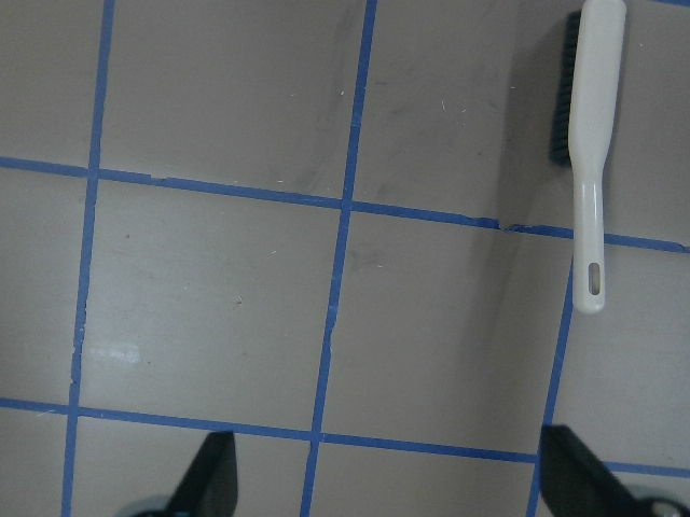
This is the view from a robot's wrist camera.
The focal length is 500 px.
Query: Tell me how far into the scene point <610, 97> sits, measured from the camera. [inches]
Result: Point <610, 97> is at a depth of 17.4 in.
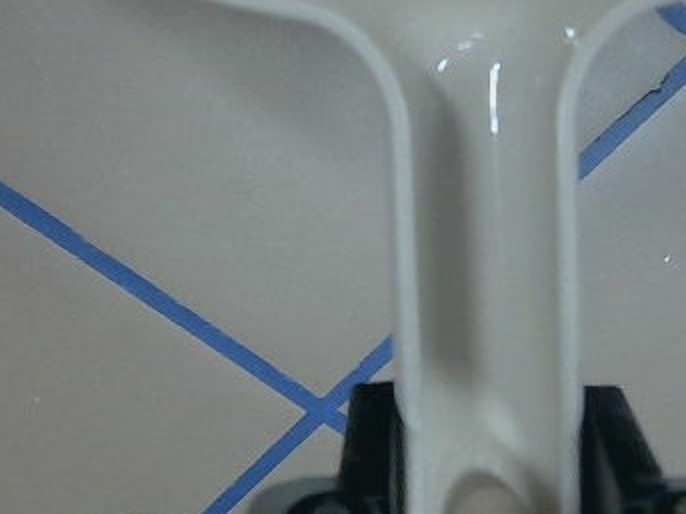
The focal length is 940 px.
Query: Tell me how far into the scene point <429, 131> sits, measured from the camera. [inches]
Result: Point <429, 131> is at a depth of 5.9 in.
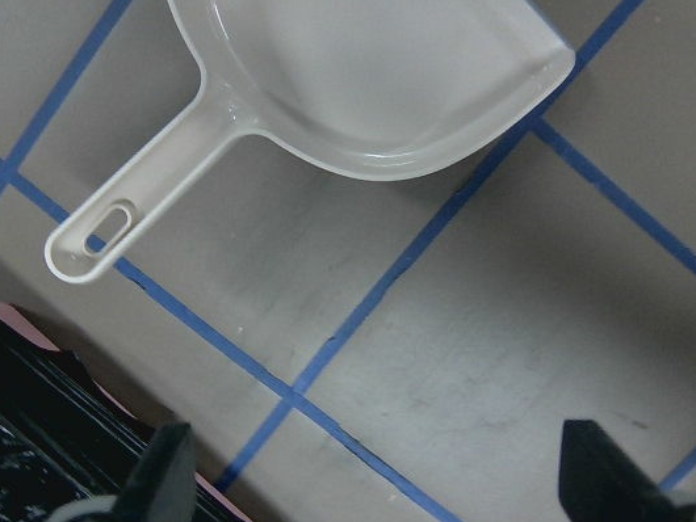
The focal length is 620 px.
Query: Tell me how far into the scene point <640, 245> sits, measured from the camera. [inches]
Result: Point <640, 245> is at a depth of 15.5 in.
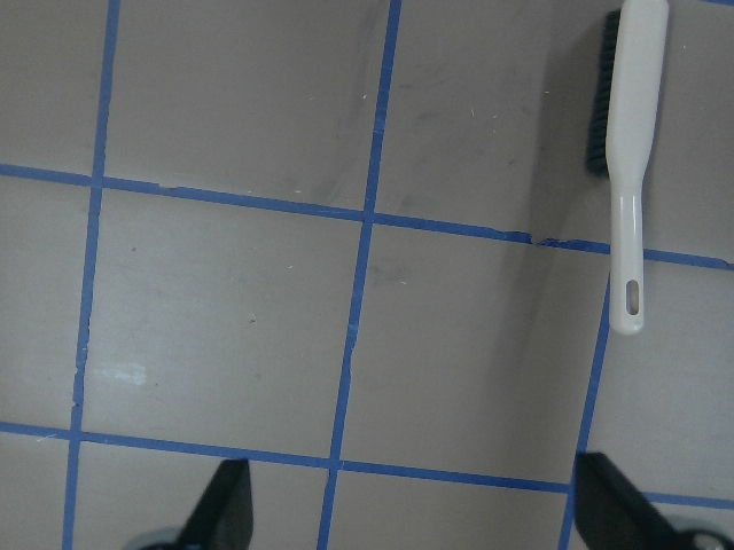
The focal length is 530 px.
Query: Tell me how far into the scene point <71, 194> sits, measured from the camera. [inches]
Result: Point <71, 194> is at a depth of 18.7 in.
